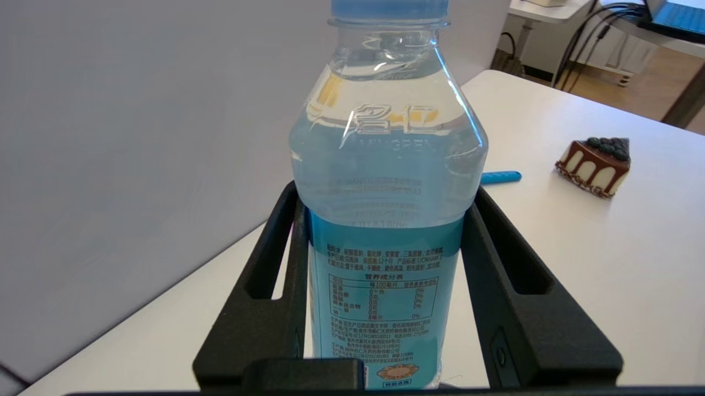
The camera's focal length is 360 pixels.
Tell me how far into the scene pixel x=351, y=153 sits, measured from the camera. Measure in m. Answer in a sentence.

Pixel x=351, y=153 lies at roughly 0.091 meters from the camera.

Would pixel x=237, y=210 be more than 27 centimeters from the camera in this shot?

Yes.

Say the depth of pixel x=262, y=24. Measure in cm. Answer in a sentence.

The distance from the camera to pixel x=262, y=24 is 26.5 centimeters.

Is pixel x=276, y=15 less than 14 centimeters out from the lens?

No.

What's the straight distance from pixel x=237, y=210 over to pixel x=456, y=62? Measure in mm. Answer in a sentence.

A string stretched from pixel x=237, y=210 to pixel x=456, y=62 would measure 450 millimeters.

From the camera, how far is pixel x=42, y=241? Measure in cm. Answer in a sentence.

The camera sees pixel x=42, y=241 at a depth of 21.0 centimeters.

